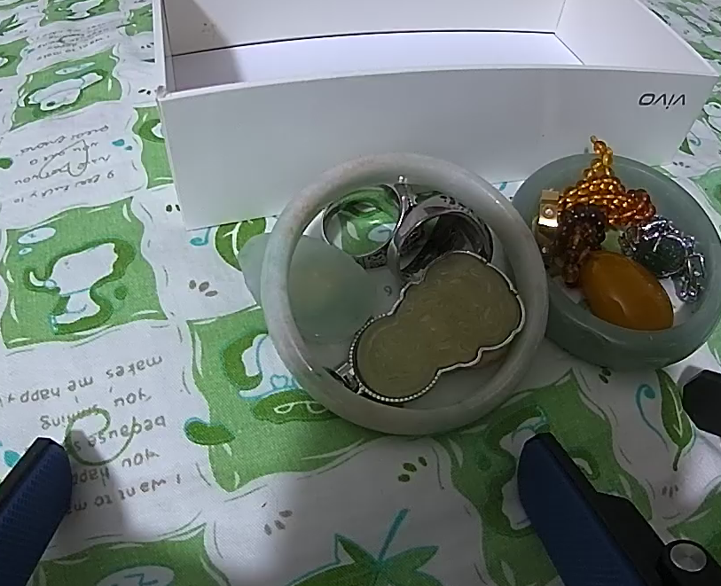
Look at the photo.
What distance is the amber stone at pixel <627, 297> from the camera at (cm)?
roughly 13.6 cm
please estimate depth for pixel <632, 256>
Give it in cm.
roughly 14.9 cm
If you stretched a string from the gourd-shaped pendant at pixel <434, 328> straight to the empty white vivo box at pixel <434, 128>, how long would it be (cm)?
roughly 5.5 cm
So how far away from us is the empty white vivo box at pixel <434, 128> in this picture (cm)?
roughly 14.3 cm
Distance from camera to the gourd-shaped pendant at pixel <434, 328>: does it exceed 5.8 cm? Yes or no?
yes
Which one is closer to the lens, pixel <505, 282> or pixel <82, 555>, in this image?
pixel <82, 555>
